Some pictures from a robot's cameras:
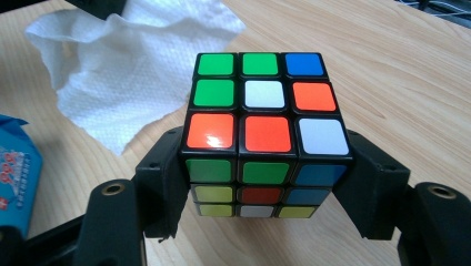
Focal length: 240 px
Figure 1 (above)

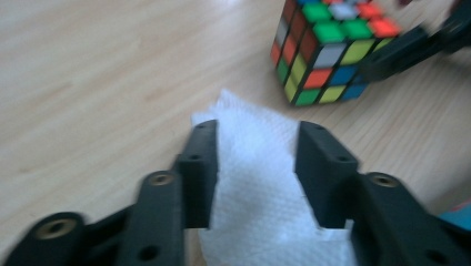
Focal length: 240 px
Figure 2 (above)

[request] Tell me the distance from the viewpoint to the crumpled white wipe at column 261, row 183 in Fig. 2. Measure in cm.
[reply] 15.6 centimetres
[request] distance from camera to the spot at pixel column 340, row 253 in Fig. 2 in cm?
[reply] 13.1 centimetres
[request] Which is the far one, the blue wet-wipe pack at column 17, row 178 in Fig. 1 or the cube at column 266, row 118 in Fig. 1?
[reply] The blue wet-wipe pack
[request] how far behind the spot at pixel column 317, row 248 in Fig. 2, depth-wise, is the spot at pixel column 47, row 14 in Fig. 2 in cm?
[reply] 9.7 centimetres
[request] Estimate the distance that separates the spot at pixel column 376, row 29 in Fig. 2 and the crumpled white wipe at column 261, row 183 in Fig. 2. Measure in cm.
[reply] 11.6 centimetres
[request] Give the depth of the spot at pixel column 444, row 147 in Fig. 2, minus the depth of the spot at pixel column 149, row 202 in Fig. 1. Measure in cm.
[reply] 11.8 centimetres
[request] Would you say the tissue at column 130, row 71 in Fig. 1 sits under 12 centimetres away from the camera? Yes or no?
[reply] No
